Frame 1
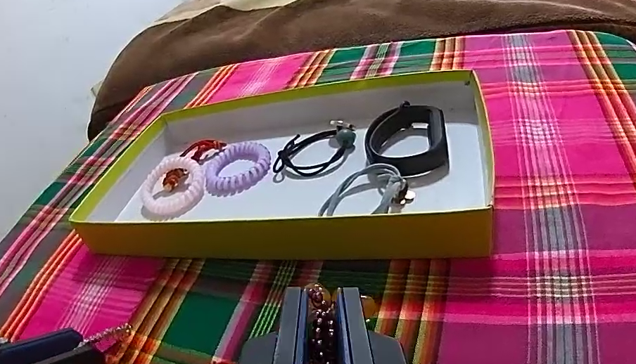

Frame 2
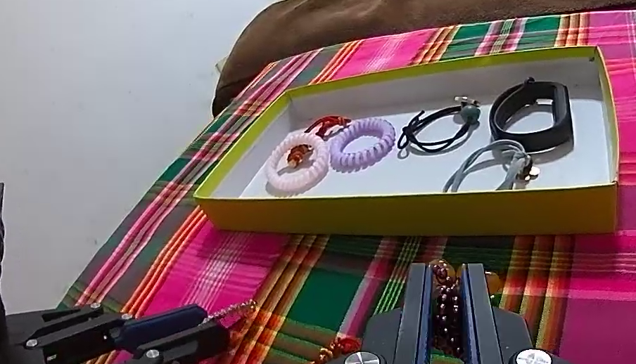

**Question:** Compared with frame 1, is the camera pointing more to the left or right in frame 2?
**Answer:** Left.

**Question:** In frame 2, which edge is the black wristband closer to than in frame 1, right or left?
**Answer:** Right.

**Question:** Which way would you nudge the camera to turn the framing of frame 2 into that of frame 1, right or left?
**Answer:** Right.

